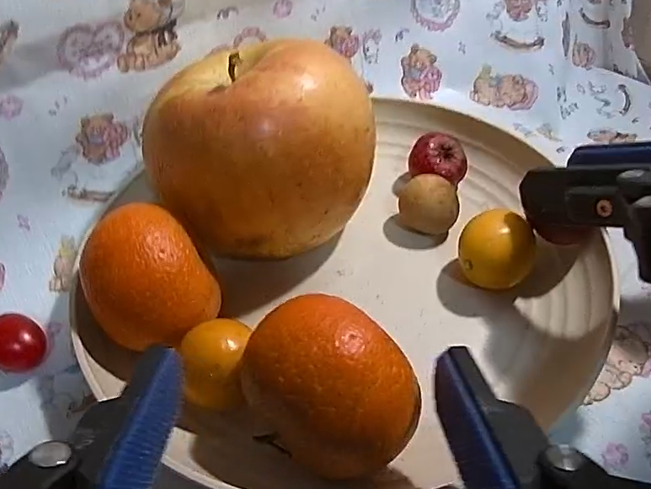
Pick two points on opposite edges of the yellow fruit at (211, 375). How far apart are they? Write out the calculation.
True span ≈ 2.8 cm
Edges: (207, 412), (218, 318)
Span in pixels = √((218 - 207)² + (412 - 318)²) = 95 px
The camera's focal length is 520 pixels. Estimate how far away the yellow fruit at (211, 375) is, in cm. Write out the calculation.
Distance = focal length · true span / span in pixels = 520 · 2.8 / 95 = 15.3 cm
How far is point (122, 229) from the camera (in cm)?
15.2
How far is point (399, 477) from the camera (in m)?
0.13
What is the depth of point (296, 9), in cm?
23.3
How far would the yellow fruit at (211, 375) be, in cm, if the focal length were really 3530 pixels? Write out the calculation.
Distance = focal length · true span / span in pixels = 3530 · 2.8 / 95 = 104.0 cm
